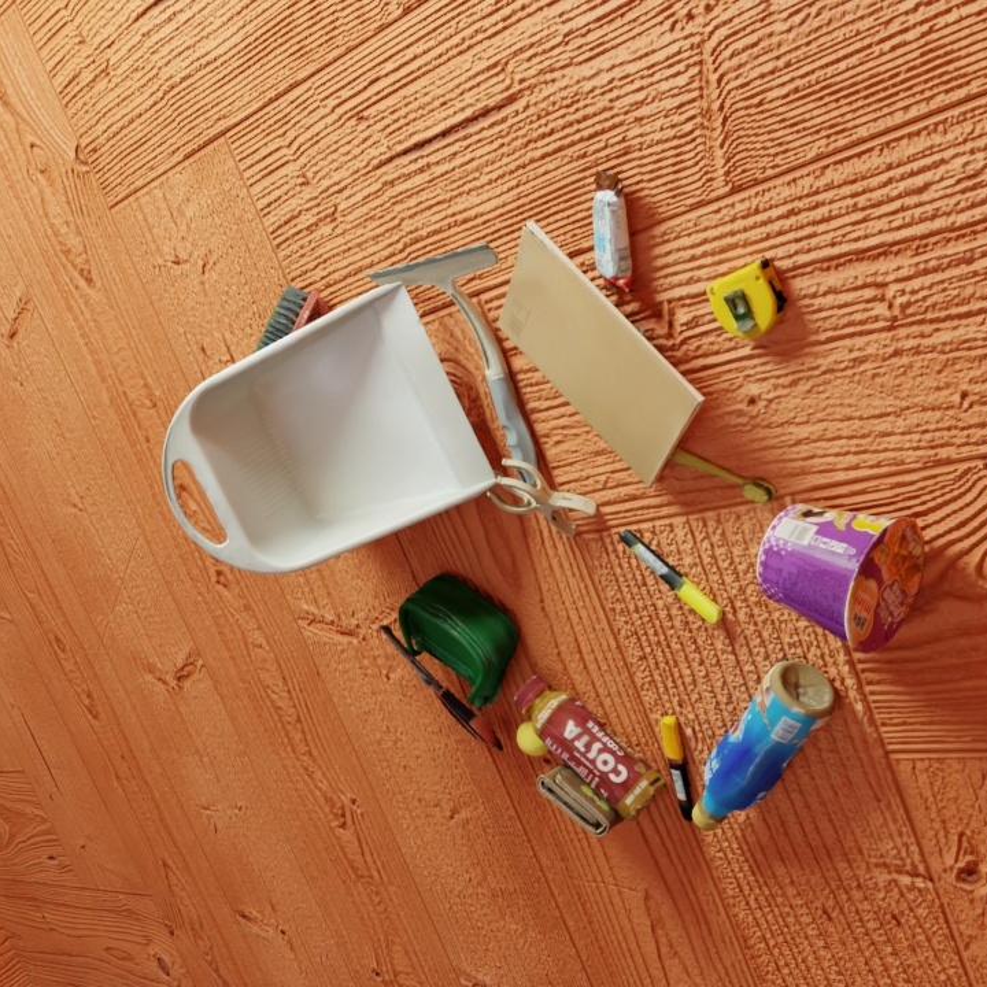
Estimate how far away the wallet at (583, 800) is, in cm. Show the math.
Opposite edges: (545, 771), (608, 831)
True span parallel to the image plane ~ 9.0 cm
Span in pixels = sqrt((608 - 545)**2 + (831 - 771)**2) = 87 px
Focal length ~ 1260 px
Distance from the camera = focal length * true span / span in pixels = 1260 * 9.0 / 87 = 130.3 cm
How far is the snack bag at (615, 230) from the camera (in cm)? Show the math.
Opposite edges: (602, 169), (617, 288)
True span parallel to the image plane ~ 10.0 cm
Span in pixels = sqrt((617 - 602)**2 + (288 - 169)**2) = 120 px
Distance from the camera = focal length * true span / span in pixels = 1260 * 10.0 / 120 = 105.0 cm
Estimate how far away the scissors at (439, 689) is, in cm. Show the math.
Opposite edges: (379, 630), (499, 750)
True span parallel to the image plane ~ 18.3 cm
Span in pixels = sqrt((499 - 379)**2 + (750 - 630)**2) = 170 px
Distance from the camera = focal length * true span / span in pixels = 1260 * 18.3 / 170 = 135.6 cm
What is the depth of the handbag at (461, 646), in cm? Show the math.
Opposite edges: (404, 600), (501, 686)
True span parallel to the image plane ~ 14.0 cm
Span in pixels = sqrt((501 - 404)**2 + (686 - 600)**2) = 130 px
Distance from the camera = focal length * true span / span in pixels = 1260 * 14.0 / 130 = 135.7 cm
